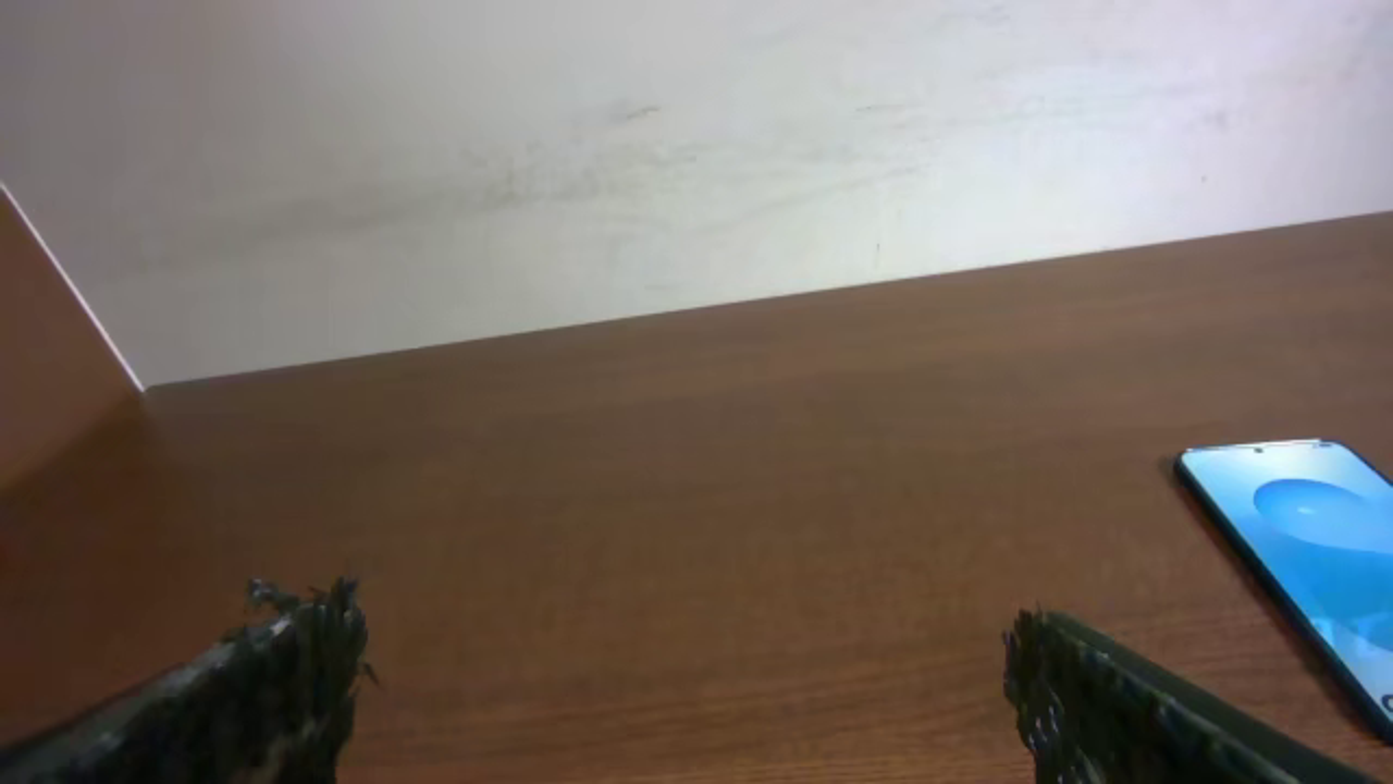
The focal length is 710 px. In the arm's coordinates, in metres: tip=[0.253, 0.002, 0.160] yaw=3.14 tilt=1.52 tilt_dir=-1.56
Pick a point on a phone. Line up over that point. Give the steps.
Phone: pixel (1293, 493)
Going straight down, the gripper lands: below the picture
Gap right in the picture ≈ 0.250 m
Gap up in the picture ≈ 0.192 m
Picture right, in the arm's axes = (cos(yaw), sin(yaw)) = (cos(3.14), sin(3.14)) = (-1.000, 0.002)
Picture up, in the arm's axes = (-sin(yaw), cos(yaw)) = (-0.002, -1.000)
Move = gap right * picture right + gap up * picture up = 0.250 * (-1.000, 0.002) + 0.192 * (-0.002, -1.000) = (-0.250, -0.192) m
Target = tip + move = (0.253, 0.002) + (-0.250, -0.192) = (0.003, -0.190) m
Length of the move = sqrt((-0.250)^2 + (-0.192)^2) = 0.315 m
Lined up before the move (within 0.02 m)? 0.315 >= 0.02, so no
